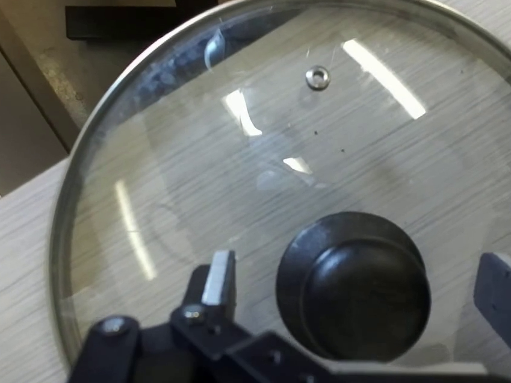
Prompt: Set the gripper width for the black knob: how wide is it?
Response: Approx. 2.1 inches

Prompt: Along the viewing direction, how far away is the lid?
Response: Approx. 7.9 inches

